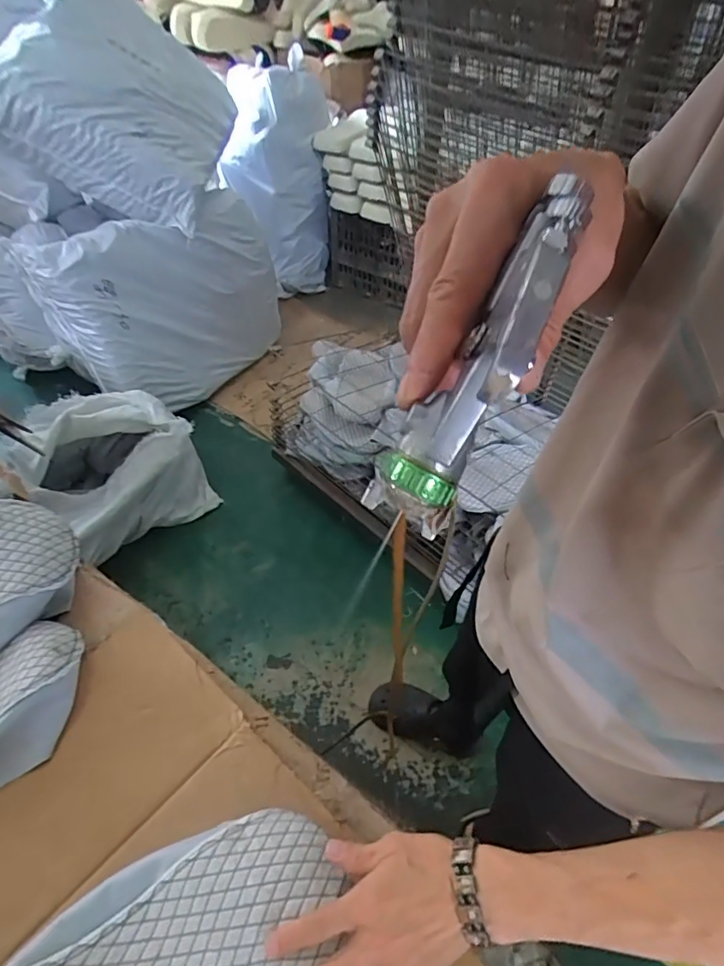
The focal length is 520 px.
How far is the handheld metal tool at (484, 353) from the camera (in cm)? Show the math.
Opposite edges: (590, 189), (393, 509)
True span parallel to the image plane: about 13.1 cm
Span in the image = sqrt((590 - 393)^2 + (509 - 189)^2) = 376 px
Distance = focal length * true span / span in the image = 520 * 13.1 / 376 = 18.1 cm
